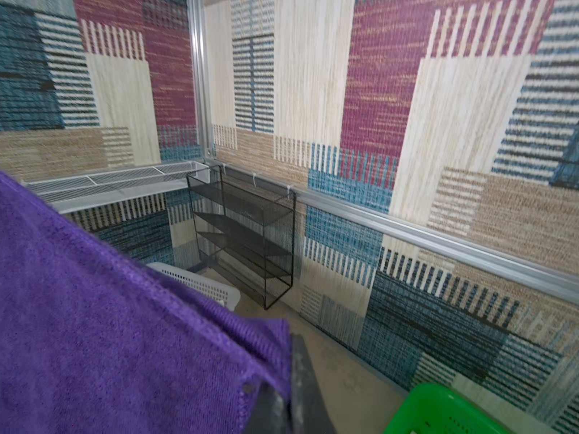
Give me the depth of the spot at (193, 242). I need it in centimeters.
roughly 95.0 centimeters
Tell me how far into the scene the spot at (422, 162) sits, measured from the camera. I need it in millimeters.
roughly 453 millimeters
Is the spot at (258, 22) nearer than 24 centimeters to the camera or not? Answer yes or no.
no
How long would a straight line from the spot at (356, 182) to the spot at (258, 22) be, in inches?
roughly 17.0 inches
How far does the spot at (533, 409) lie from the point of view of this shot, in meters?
roughly 0.458 meters
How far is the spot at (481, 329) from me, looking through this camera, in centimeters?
roughly 48.0 centimeters
